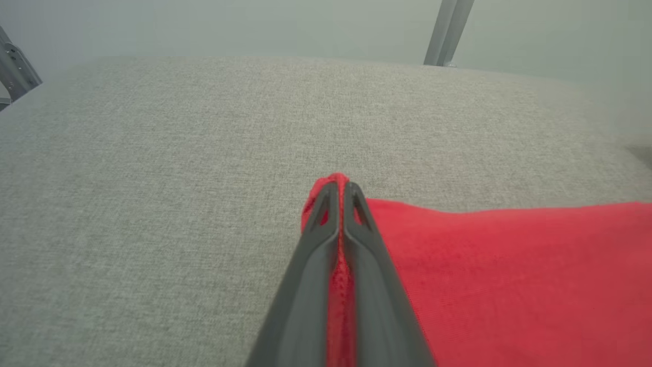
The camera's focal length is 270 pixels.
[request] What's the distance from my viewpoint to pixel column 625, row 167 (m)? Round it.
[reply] 0.19 metres
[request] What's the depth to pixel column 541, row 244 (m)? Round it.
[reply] 0.14 metres
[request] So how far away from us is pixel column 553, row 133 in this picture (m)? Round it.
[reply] 0.21 metres
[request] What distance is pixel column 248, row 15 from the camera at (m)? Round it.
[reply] 0.53 metres
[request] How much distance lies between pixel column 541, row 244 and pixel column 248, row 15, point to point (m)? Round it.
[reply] 0.60 metres
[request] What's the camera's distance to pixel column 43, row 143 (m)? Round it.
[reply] 0.18 metres
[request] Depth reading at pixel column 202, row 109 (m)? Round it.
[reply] 0.21 metres
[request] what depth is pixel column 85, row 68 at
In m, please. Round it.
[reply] 0.26 metres
